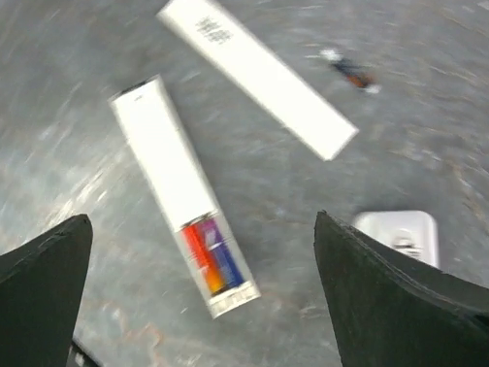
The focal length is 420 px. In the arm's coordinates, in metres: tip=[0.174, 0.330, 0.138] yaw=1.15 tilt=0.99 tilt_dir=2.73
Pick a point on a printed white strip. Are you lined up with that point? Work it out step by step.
Printed white strip: pixel (197, 18)
Where the gripper would land if it went straight down: (205, 221)
Error right in the picture: about -0.005 m
Error up in the picture: about 0.137 m
Picture right, in the arm's axes = (cos(yaw), sin(yaw)) = (cos(1.15), sin(1.15)) = (0.408, 0.913)
Picture up, in the arm's axes = (-sin(yaw), cos(yaw)) = (-0.913, 0.408)
Move = error right * picture right + error up * picture up = -0.005 * (0.408, 0.913) + 0.137 * (-0.913, 0.408) = (-0.127, 0.051) m
Target = tip + move = (0.174, 0.330) + (-0.127, 0.051) = (0.047, 0.381) m
Length of the move = sqrt((-0.127)^2 + 0.051^2) = 0.137 m
Lined up (within 0.02 m)? 0.137 >= 0.02, so no
